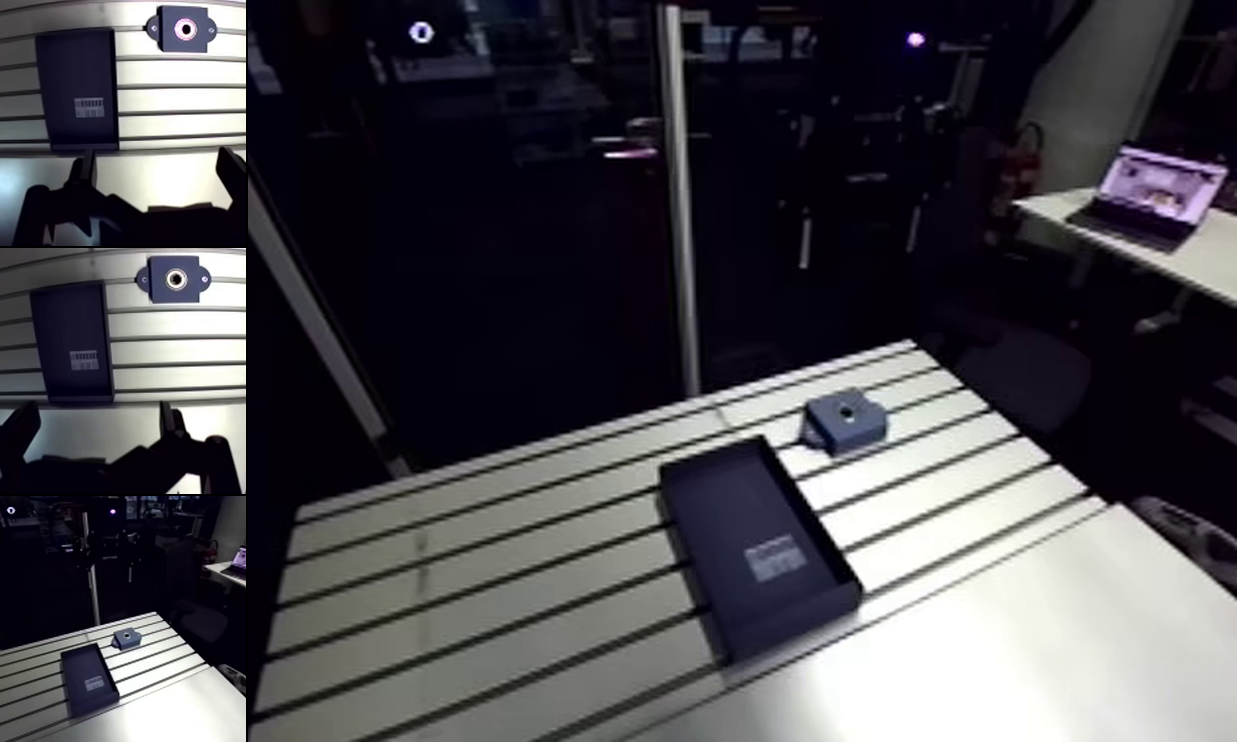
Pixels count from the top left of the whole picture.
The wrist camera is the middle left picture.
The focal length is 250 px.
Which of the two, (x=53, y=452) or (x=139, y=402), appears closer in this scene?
(x=139, y=402)

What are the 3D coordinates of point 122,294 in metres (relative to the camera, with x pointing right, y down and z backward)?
(-0.002, -0.126, -0.399)

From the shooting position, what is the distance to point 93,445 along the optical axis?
20.37 inches

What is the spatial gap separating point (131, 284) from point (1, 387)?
34.1 centimetres

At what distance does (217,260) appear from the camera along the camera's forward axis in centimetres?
35.8

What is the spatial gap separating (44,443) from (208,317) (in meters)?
0.428

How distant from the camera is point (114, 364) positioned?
45.4cm

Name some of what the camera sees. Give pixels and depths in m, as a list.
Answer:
- bearing (176, 279): 0.362 m

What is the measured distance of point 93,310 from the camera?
407 mm

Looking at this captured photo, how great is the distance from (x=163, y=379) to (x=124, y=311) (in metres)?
0.141

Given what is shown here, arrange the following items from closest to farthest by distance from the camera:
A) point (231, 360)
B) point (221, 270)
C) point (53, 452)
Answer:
point (221, 270) < point (231, 360) < point (53, 452)

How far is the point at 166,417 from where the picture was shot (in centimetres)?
14.0

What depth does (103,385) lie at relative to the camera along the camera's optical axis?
0.460 m

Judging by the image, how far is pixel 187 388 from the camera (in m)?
0.457

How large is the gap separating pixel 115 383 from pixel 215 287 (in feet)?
0.804

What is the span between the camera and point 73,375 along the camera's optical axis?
0.458 m

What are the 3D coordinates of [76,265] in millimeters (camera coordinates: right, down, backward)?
(-79, -174, -386)

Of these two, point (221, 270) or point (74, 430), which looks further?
point (74, 430)
